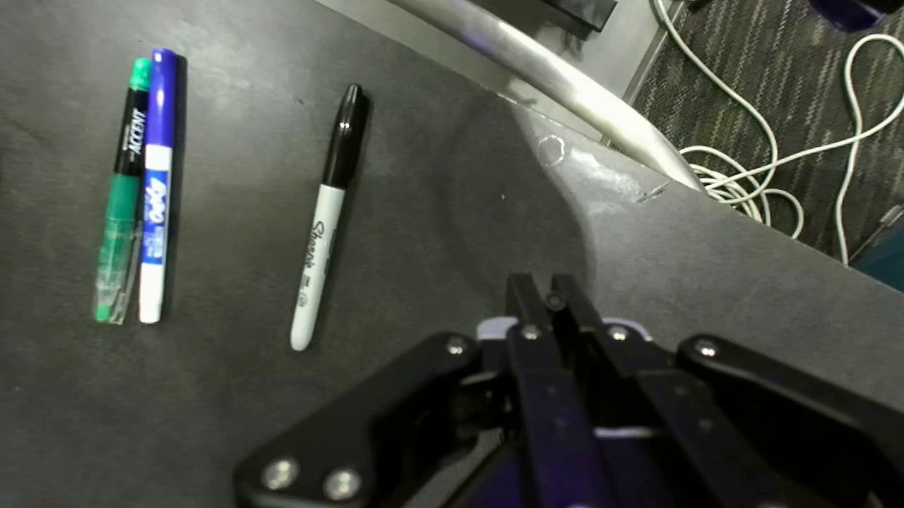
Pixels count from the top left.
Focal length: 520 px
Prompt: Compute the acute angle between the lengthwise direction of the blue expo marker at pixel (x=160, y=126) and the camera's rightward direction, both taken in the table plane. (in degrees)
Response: 83

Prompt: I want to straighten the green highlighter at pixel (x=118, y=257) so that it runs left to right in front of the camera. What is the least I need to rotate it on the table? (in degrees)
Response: 75

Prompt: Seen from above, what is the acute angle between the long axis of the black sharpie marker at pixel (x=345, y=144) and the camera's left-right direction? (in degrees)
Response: 75

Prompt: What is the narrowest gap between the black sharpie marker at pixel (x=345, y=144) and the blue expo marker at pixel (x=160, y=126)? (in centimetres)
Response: 6.8

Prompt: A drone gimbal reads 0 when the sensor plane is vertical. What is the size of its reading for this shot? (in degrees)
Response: 82

